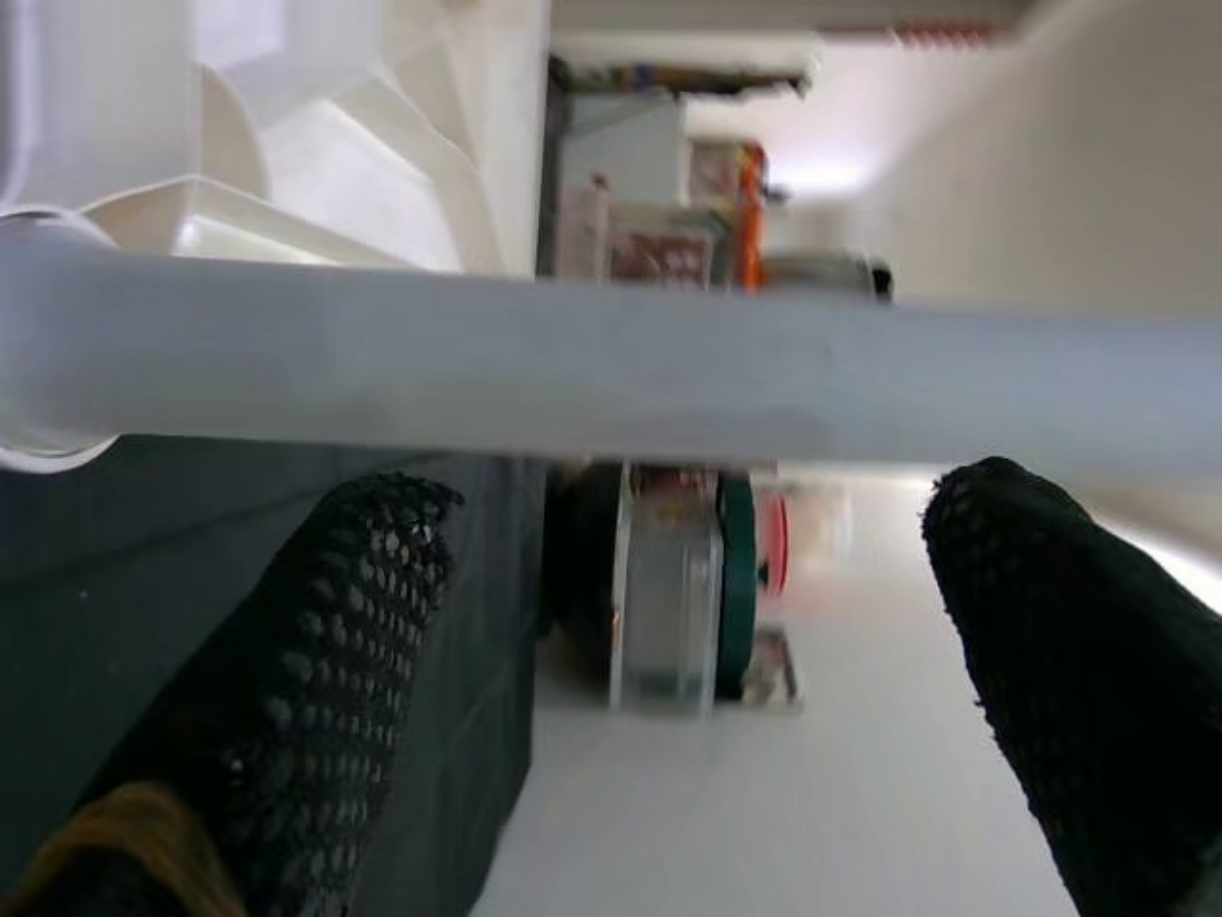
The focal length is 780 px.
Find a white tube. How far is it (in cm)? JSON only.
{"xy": [354, 363], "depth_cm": 11.2}
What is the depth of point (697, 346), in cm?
11.7
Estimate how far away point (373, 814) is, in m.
0.07
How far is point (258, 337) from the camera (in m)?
0.11
